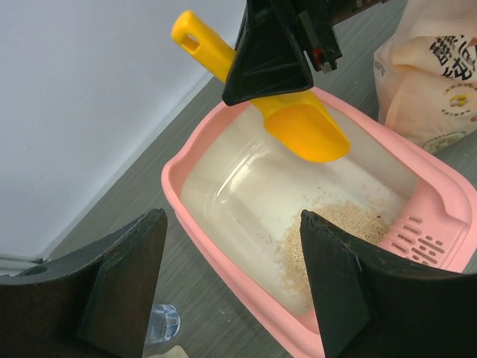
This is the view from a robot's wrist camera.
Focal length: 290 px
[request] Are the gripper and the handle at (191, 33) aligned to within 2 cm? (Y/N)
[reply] N
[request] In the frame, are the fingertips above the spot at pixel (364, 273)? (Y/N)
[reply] Y.
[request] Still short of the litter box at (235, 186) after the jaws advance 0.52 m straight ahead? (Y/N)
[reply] N
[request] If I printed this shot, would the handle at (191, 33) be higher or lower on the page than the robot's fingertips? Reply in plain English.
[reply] The handle at (191, 33) is higher in the shot.
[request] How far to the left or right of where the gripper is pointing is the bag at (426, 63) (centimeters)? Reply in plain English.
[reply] In the left-right direction, the bag at (426, 63) is displaced from the claw by 18.2 cm right.
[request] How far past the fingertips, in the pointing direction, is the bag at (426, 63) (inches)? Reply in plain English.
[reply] Only counting the approach direction, the bag at (426, 63) is forward of the fingertip plane by 7.0 in.
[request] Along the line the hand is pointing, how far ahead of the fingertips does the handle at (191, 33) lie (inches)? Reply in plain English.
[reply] Along the tool axis, the handle at (191, 33) sits beyond the tool tip by 5.8 in.
